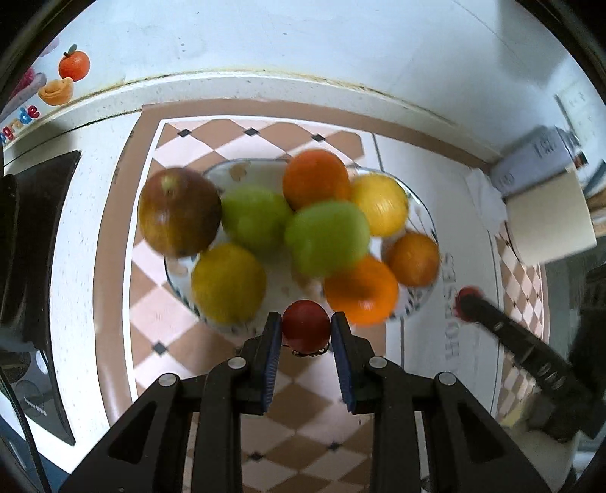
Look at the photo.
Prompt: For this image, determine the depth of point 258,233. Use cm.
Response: 16.5 cm

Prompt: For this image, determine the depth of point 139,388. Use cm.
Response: 15.7 cm

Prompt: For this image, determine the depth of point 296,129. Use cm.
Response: 25.6 cm

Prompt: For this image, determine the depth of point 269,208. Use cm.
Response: 16.5 cm

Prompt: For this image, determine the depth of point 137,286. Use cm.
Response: 17.9 cm

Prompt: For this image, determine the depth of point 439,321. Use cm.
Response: 24.7 cm

